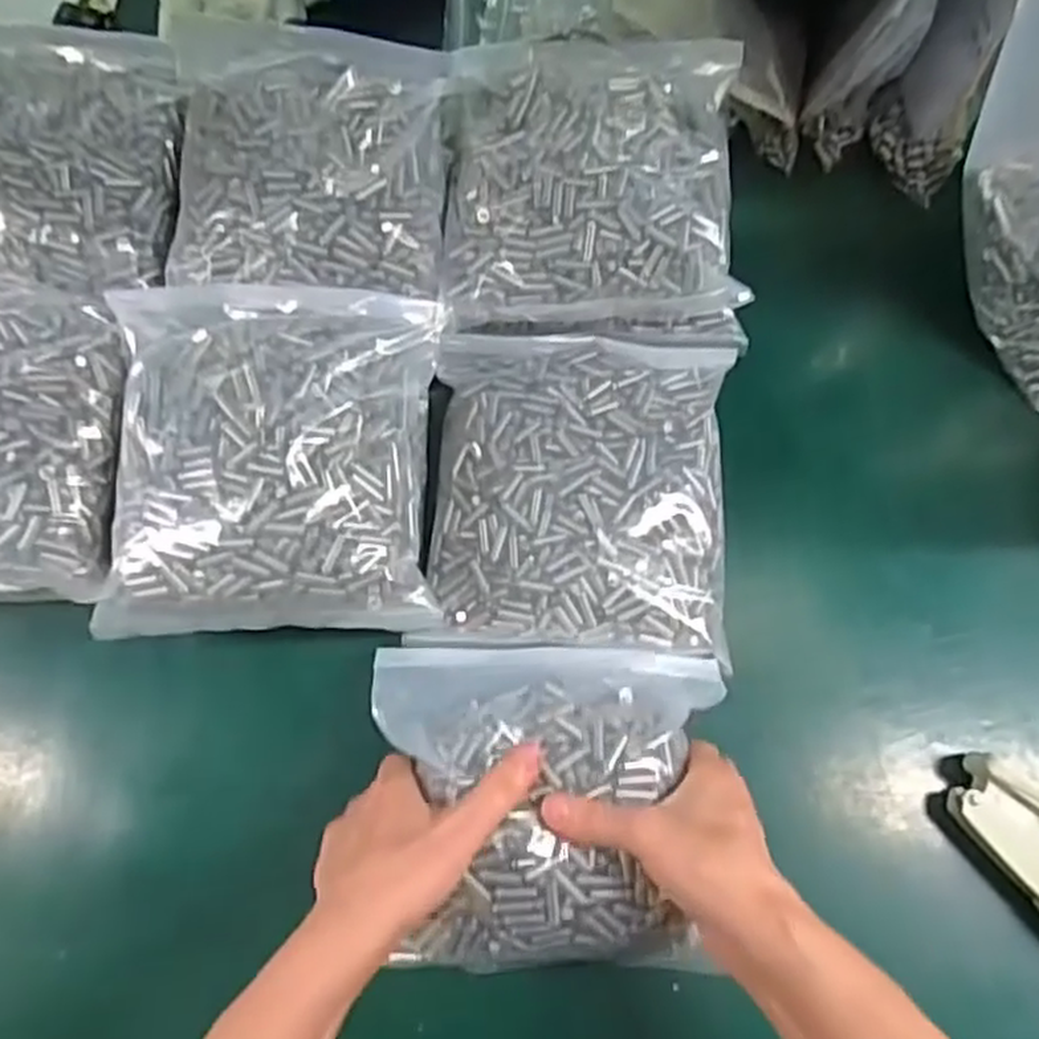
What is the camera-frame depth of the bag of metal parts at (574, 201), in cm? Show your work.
Edges: (448, 185), (731, 183)
Actual span across the view ≈ 17.4 cm
Span in pixels = √((731 − 448)² + (185 − 183)²) = 283 px
Focal length ≈ 860 px
Depth = focal length × actual span ÷ span in pixels = 860 × 17.4 ÷ 283 = 52.9 cm
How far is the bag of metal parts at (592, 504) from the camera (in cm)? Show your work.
Edges: (577, 334), (575, 645)
Actual span across the view ≈ 18.7 cm
Span in pixels = √((577 − 575)² + (645 − 334)²) = 311 px
Depth = focal length × actual span ÷ span in pixels = 860 × 18.7 ÷ 311 = 51.7 cm
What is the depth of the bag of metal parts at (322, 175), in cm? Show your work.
Edges: (303, 26), (303, 284)
Actual span across the view ≈ 15.4 cm
Span in pixels = 284 − 26 = 258 px
Depth = focal length × actual span ÷ span in pixels = 860 × 15.4 ÷ 258 = 51.3 cm
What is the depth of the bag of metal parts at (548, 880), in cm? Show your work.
Edges: (369, 698), (723, 698)
Actual span across the view ≈ 18.0 cm
Span in pixels = 723 − 369 = 354 px
Depth = focal length × actual span ÷ span in pixels = 860 × 18.0 ÷ 354 = 43.7 cm
